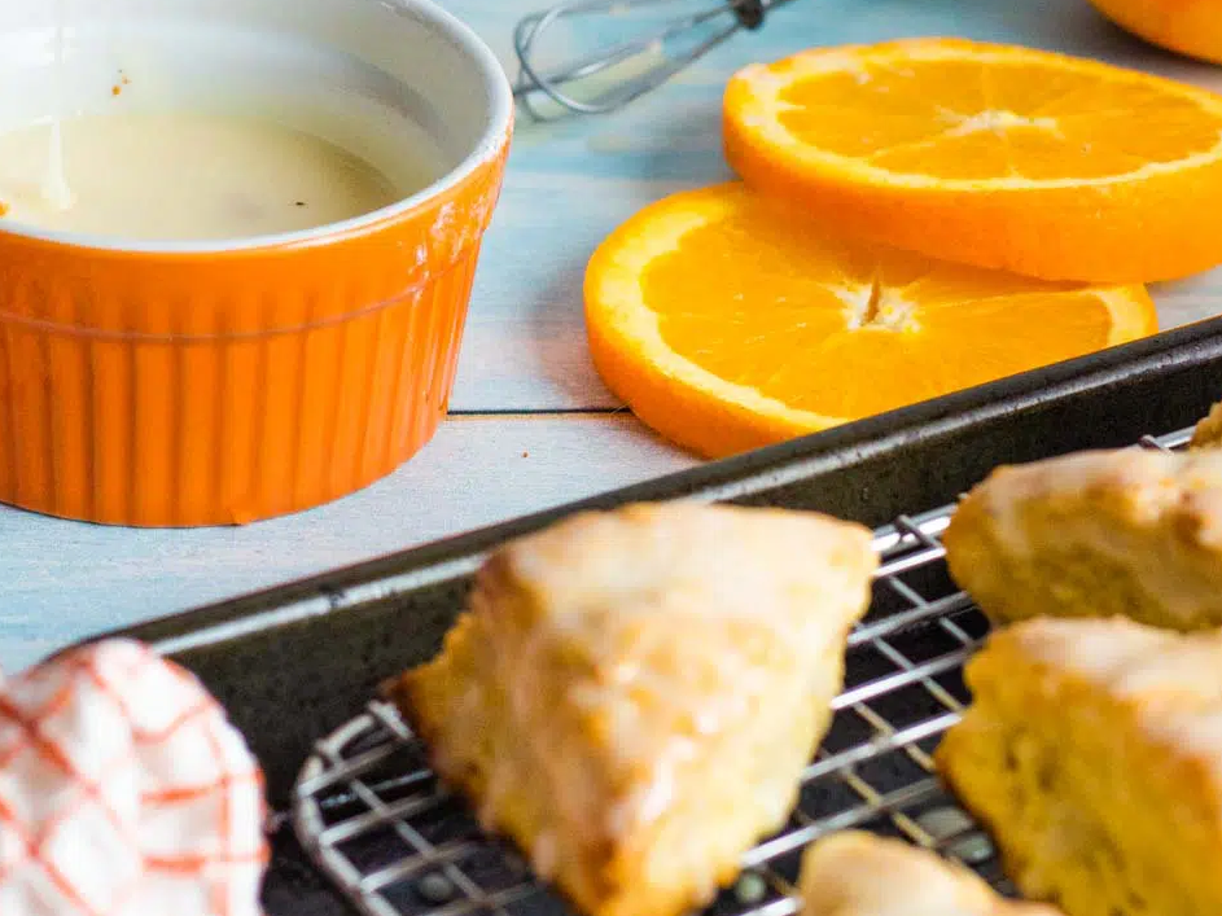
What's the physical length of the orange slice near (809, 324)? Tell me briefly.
close to 3 inches
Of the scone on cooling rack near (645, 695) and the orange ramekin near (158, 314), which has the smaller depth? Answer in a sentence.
I'd say the scone on cooling rack.
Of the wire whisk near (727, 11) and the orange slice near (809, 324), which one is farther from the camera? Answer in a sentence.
The wire whisk lies farther out.
